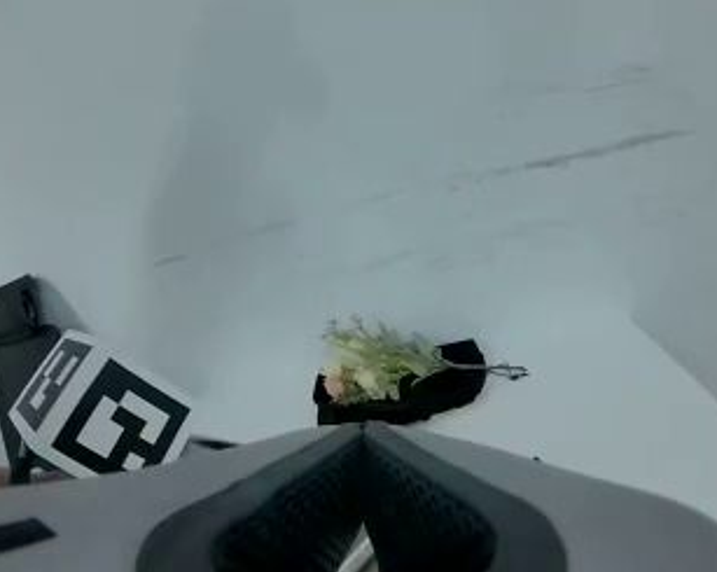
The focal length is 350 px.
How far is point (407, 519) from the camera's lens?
83 millimetres

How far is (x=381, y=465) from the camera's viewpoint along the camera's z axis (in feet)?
0.310

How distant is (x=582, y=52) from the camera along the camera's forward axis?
0.429 metres

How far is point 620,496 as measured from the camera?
6.1 cm

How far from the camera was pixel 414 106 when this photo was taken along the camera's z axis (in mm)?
513

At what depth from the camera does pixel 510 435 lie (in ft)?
1.415

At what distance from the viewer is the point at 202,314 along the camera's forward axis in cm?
72.9

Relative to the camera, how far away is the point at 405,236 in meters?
0.589

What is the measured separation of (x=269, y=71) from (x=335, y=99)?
13.2 cm

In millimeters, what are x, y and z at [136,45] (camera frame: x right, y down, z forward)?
(-463, -486, 558)

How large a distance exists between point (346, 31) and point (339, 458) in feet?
1.997

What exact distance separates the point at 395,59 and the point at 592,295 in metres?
0.526

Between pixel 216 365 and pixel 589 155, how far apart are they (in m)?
0.849

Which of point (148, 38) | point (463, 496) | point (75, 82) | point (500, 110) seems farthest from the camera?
point (75, 82)

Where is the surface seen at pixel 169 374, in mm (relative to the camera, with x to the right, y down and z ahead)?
(-471, 229, 818)

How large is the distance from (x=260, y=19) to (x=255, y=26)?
1.5 centimetres

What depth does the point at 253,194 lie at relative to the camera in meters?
0.616

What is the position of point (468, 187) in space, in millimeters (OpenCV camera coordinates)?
(179, -158, 541)

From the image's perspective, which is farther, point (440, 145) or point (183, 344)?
point (183, 344)

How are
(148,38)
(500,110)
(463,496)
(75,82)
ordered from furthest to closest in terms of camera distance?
1. (75,82)
2. (148,38)
3. (500,110)
4. (463,496)

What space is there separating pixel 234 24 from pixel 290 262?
0.455 meters

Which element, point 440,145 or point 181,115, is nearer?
point 440,145

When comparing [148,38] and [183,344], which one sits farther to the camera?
[183,344]
